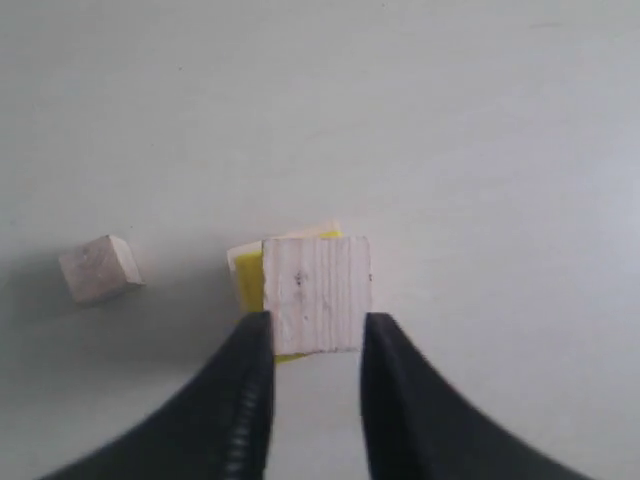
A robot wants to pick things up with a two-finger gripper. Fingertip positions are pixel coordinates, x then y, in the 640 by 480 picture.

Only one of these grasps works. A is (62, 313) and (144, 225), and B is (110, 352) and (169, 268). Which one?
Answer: A

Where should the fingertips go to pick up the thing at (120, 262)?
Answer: [[58, 293], [156, 254]]

